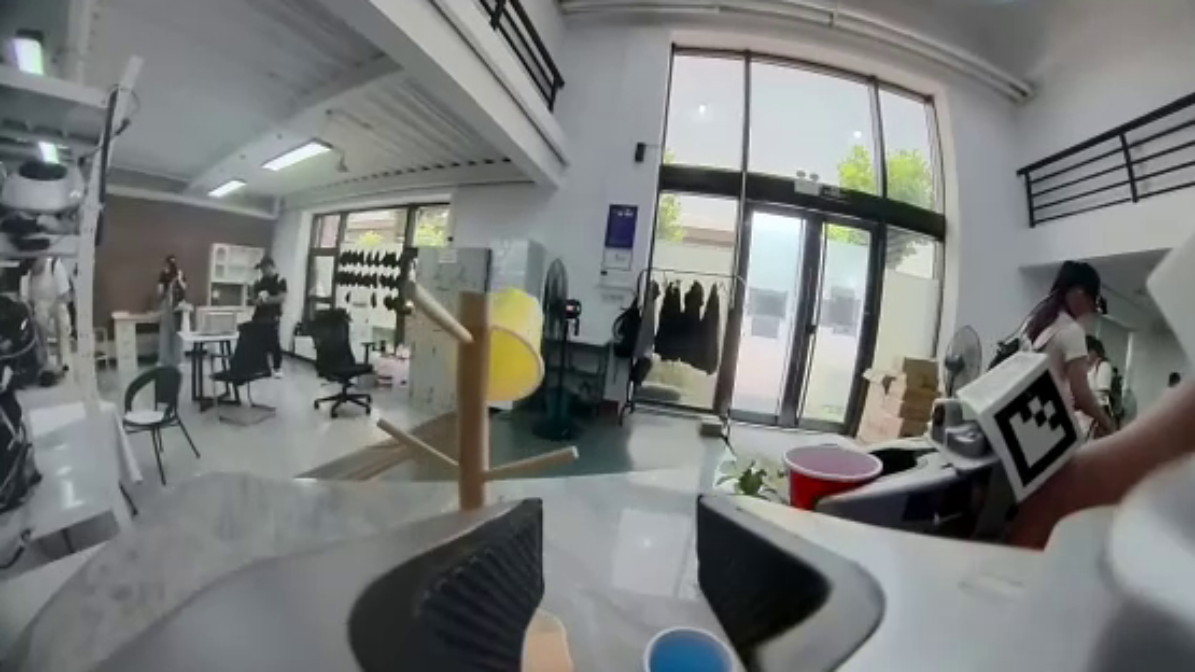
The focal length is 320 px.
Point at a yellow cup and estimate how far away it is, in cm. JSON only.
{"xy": [517, 324], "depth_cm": 23.5}
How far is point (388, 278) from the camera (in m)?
4.042
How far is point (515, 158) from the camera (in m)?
2.634
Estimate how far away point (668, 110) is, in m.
3.273
